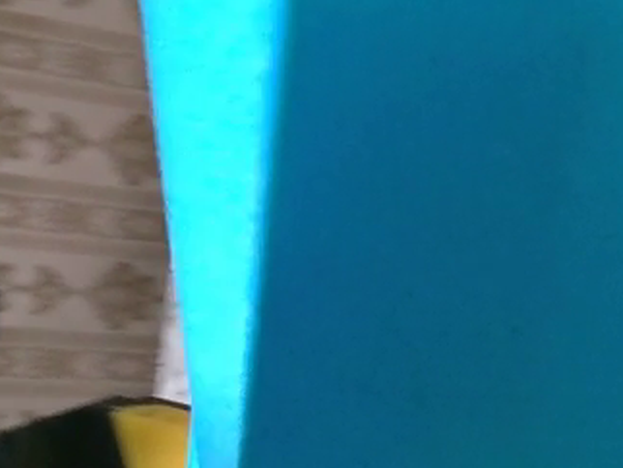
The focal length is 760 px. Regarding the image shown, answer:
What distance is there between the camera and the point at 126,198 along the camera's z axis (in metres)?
0.71

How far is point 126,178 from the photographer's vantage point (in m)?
0.71

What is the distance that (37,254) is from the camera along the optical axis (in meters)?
0.68

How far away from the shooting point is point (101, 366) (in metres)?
0.71

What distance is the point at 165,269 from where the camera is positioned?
735 millimetres

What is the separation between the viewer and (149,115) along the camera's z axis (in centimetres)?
71.4

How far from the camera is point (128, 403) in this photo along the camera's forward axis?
0.27 metres

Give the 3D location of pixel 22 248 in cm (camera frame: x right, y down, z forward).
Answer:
(-26.6, 1.3, 67.0)

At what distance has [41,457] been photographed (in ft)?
0.83

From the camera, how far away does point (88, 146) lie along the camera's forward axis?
690 mm
